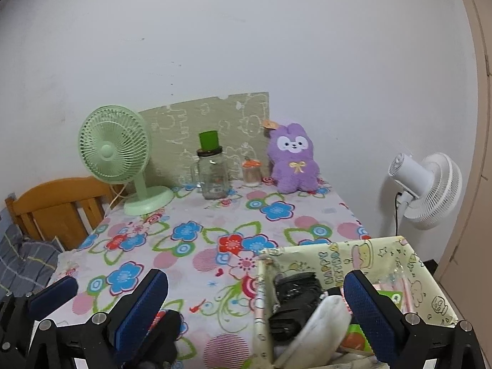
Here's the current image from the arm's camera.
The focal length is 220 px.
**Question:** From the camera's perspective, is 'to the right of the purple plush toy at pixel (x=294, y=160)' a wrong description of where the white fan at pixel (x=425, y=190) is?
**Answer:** no

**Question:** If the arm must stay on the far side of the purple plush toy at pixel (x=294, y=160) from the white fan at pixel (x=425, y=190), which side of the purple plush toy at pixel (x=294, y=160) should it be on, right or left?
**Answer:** left

